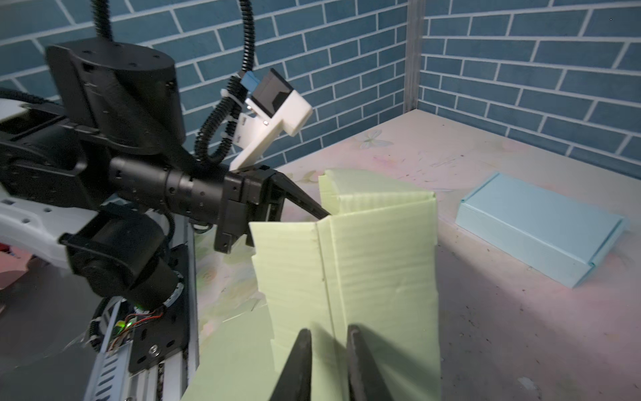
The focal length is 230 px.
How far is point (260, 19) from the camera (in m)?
0.495
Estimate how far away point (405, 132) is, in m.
0.632
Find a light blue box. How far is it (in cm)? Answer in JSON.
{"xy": [559, 234], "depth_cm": 28.1}
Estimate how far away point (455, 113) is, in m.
0.668
